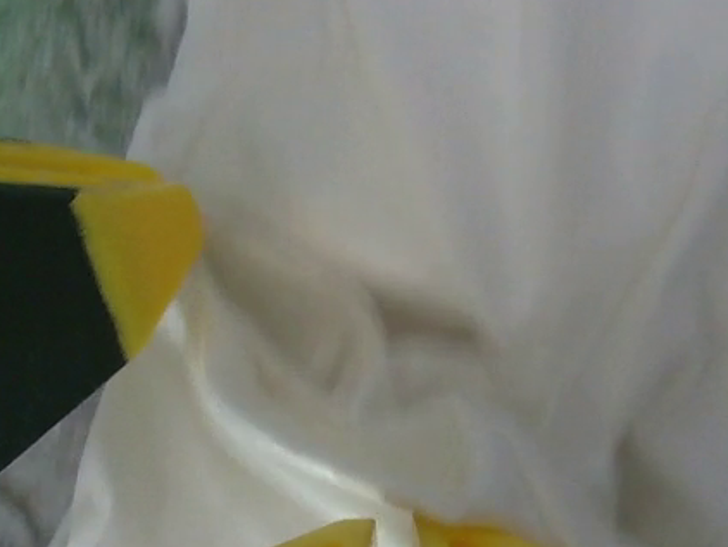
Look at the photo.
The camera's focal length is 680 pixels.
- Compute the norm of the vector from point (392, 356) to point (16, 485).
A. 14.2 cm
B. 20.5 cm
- B
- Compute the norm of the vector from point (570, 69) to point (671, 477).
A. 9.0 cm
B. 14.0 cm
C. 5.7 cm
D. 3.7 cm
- A
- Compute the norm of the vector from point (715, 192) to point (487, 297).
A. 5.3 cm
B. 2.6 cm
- A
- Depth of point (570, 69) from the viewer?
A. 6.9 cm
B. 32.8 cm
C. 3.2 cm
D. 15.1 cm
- D
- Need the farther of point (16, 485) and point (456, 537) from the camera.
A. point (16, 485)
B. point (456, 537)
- A
